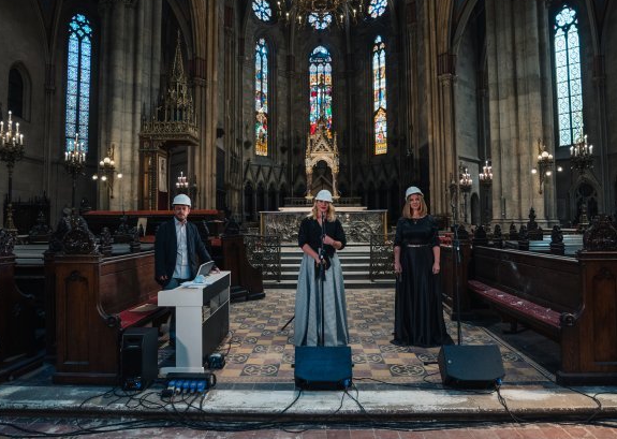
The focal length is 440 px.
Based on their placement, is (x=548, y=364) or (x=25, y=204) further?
(x=25, y=204)

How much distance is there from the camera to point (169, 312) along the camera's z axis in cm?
653

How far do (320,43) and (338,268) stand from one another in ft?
95.9

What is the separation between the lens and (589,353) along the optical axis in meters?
4.09

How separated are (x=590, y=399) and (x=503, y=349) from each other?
5.73 feet

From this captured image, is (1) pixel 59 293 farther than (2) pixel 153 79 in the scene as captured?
No

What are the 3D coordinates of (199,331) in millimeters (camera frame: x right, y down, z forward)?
(-1060, 1077, 4290)

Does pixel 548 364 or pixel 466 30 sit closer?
pixel 548 364

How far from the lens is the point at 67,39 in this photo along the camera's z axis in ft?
75.6

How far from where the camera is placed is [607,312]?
4.07 meters

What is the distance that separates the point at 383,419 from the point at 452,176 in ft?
62.6

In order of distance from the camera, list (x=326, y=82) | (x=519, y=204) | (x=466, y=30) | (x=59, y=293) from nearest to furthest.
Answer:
(x=59, y=293)
(x=519, y=204)
(x=466, y=30)
(x=326, y=82)

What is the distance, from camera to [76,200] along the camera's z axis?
23.4 meters

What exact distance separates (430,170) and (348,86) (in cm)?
1156

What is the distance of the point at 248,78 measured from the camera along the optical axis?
28.6 meters

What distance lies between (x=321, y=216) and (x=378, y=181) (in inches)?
973

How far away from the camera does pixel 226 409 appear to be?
12.0 ft

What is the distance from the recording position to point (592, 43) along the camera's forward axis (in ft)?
74.1

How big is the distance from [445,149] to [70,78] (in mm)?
20099

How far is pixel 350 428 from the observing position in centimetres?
346

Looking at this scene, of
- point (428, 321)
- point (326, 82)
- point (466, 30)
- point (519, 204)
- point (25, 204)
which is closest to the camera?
point (428, 321)

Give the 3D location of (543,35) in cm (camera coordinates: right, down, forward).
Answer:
(731, -572, 1327)

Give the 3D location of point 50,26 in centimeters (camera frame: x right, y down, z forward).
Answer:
(-1299, -978, 2177)
